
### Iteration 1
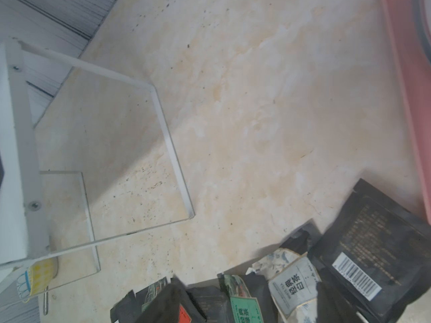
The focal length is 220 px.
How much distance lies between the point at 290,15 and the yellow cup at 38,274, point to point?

69.2 cm.


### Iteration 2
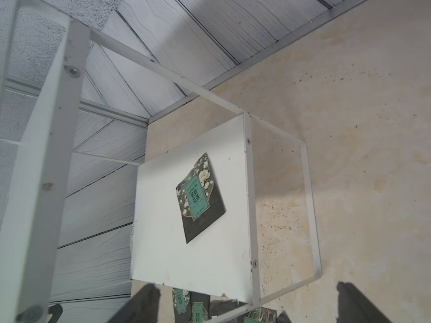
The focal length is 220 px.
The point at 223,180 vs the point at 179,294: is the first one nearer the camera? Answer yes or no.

Yes.

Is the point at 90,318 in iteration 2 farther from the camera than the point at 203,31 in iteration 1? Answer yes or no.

Yes.

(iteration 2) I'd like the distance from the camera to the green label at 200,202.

30.4 cm.

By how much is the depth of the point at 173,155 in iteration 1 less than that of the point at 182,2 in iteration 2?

9.0 cm.

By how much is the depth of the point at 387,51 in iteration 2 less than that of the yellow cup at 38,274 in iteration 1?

28.1 cm.

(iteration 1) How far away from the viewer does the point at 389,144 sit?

15.7 cm.

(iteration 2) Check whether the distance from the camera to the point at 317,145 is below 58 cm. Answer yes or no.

Yes.

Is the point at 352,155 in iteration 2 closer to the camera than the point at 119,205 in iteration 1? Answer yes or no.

Yes.

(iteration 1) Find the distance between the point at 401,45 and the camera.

15.0 cm.

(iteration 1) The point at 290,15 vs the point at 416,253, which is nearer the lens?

The point at 416,253.

